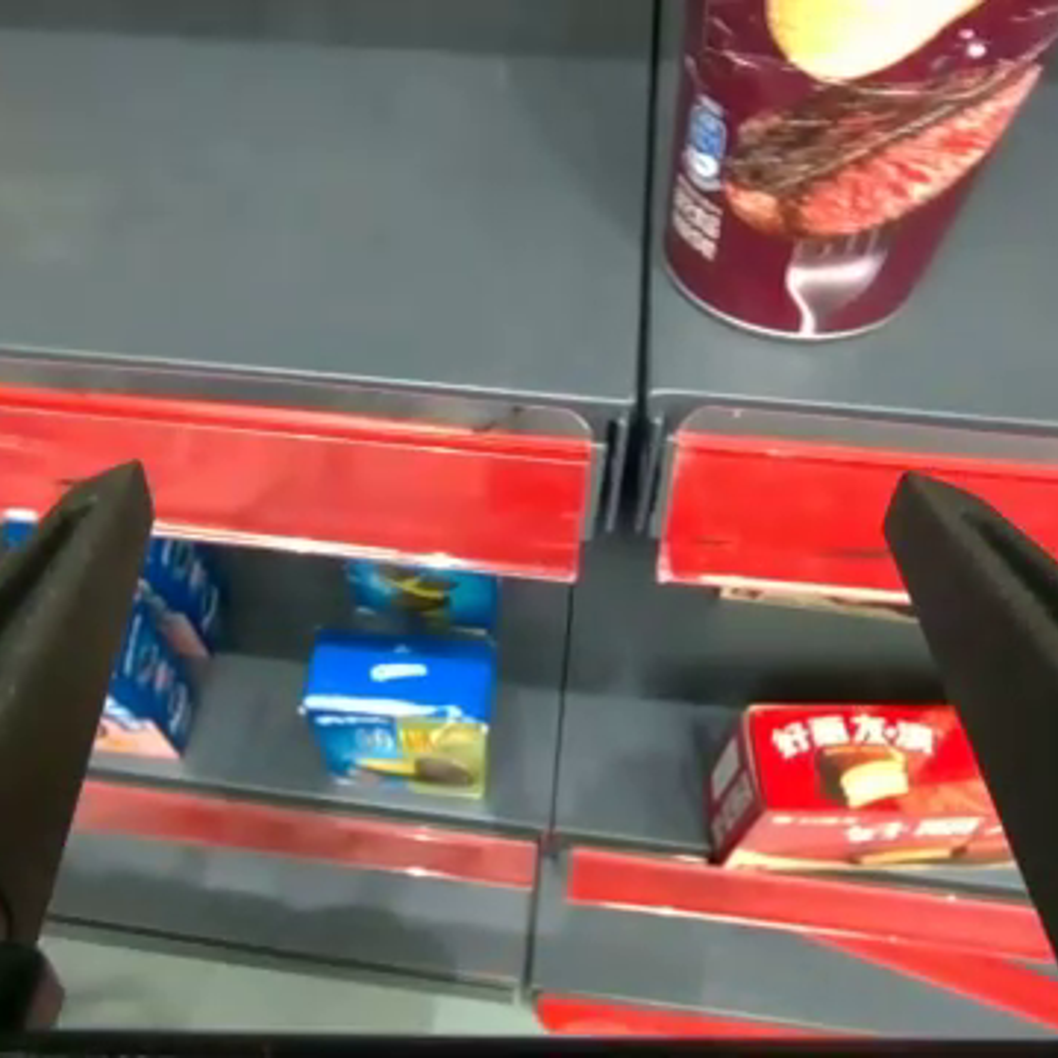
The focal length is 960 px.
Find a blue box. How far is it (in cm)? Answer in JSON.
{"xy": [398, 689], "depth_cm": 49.6}
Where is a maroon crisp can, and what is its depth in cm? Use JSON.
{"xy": [850, 101], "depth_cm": 18.8}
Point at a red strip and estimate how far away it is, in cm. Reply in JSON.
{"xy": [818, 906], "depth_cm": 56.4}
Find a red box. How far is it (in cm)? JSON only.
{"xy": [844, 780], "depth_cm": 47.8}
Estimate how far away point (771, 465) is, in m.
0.224
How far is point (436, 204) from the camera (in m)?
0.270
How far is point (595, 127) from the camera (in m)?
0.284
